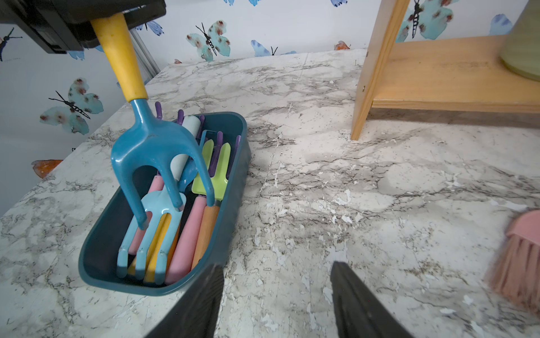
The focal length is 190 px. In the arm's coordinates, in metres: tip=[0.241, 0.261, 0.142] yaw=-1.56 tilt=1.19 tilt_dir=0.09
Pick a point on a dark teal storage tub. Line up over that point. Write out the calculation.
Dark teal storage tub: at (98, 255)
Where the gripper would land: (297, 312)
Error right in the picture ≈ -0.218 m
Error up in the picture ≈ 0.045 m
Picture right, in the arm's axes = (cos(yaw), sin(yaw)) = (cos(-1.56), sin(-1.56)) = (0.011, -1.000)
Picture up, in the arm's axes = (-sin(yaw), cos(yaw)) = (1.000, 0.011)
Move = error right × picture right + error up × picture up = -0.218 × (0.011, -1.000) + 0.045 × (1.000, 0.011) = (0.043, 0.218) m
Target = tip + move = (0.241, 0.261) + (0.043, 0.218) = (0.284, 0.479) m
Length of the move = √(0.043² + 0.218²) = 0.222 m
Lined up before the move (within 0.02 m)? 0.222 ≥ 0.02, so no
